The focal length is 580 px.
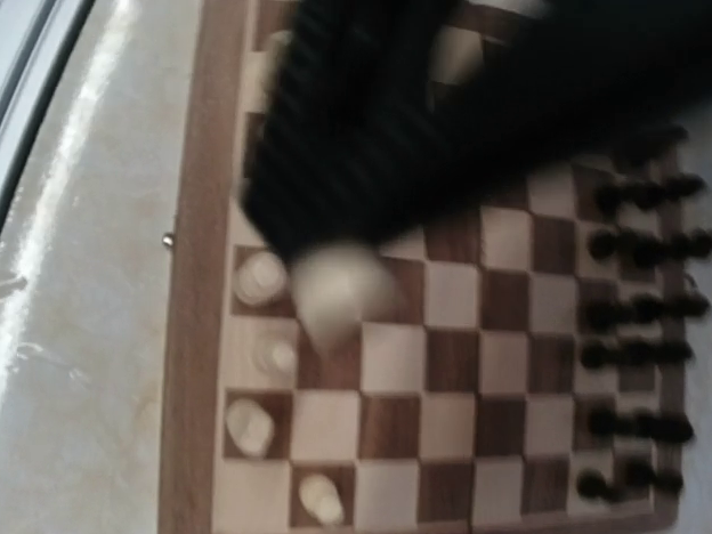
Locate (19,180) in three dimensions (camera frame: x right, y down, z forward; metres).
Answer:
(-0.157, -0.040, 0.248)

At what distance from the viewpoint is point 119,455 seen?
0.247 m

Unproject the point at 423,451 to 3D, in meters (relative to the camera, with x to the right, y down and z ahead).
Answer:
(0.031, 0.085, 0.262)

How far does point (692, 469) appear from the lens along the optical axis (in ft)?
1.119

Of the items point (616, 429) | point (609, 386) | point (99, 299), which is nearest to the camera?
point (99, 299)

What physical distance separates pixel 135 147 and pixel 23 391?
0.410 feet

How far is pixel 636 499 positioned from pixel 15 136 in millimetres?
376

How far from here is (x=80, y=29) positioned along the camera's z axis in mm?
264

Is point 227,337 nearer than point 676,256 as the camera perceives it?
Yes

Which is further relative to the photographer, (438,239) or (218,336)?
(438,239)

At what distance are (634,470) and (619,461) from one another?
1.0 centimetres

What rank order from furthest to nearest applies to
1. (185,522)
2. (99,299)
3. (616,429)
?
(616,429) → (99,299) → (185,522)

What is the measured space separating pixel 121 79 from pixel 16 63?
54 millimetres

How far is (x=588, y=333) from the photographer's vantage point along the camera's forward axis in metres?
0.296

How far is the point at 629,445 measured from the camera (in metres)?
0.298

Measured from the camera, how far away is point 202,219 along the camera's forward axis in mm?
247

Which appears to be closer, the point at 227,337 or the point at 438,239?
the point at 227,337

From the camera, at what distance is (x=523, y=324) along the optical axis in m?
0.284

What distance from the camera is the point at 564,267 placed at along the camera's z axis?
296mm

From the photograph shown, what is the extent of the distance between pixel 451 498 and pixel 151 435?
143 millimetres

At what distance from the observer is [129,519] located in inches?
9.63

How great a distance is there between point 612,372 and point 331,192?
0.276m

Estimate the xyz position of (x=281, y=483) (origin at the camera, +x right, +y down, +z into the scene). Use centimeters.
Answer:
(-3.2, 9.4, 24.2)
